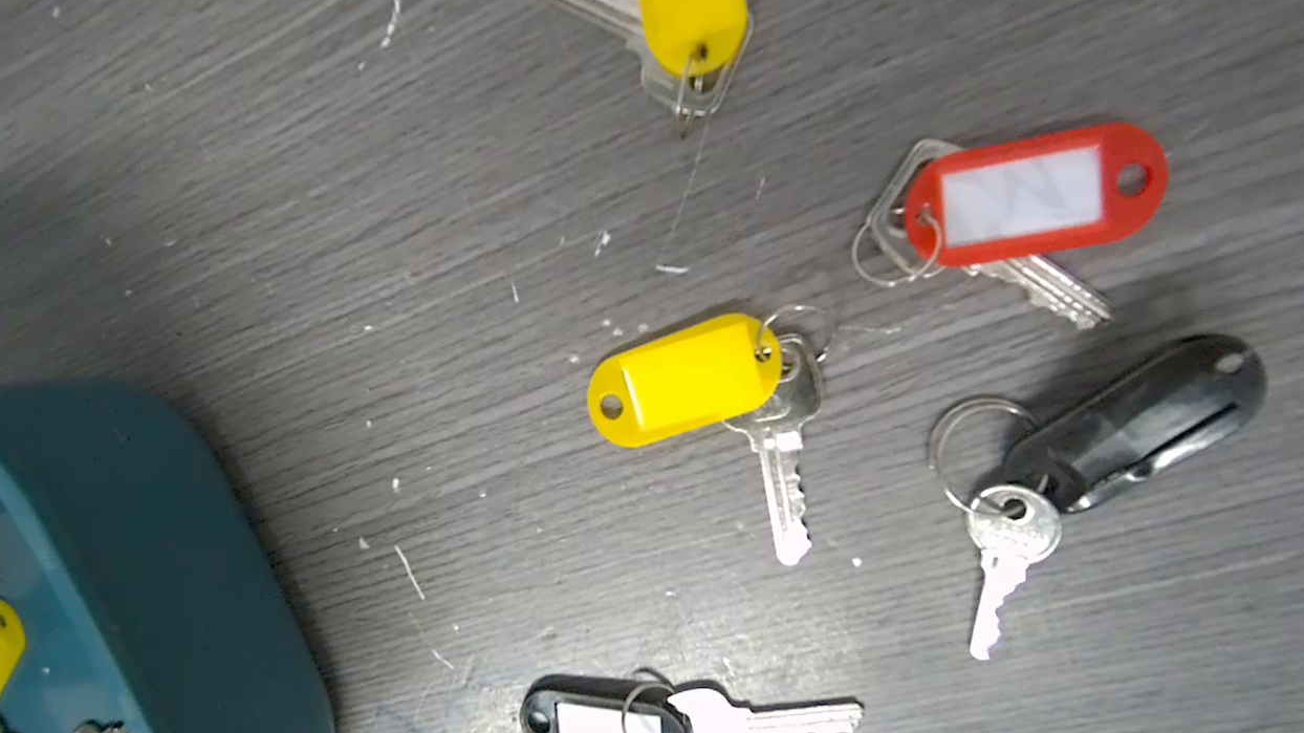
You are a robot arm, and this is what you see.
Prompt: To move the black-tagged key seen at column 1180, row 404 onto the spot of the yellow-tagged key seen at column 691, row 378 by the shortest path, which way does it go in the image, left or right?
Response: left

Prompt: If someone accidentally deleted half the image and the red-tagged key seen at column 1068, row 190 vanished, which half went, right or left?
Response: right

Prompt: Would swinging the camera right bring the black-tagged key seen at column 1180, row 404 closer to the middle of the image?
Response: yes

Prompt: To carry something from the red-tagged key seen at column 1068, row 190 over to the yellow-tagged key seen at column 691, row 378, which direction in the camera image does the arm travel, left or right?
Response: left

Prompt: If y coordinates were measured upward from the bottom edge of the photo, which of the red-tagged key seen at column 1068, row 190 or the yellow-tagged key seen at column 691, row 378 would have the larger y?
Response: the red-tagged key

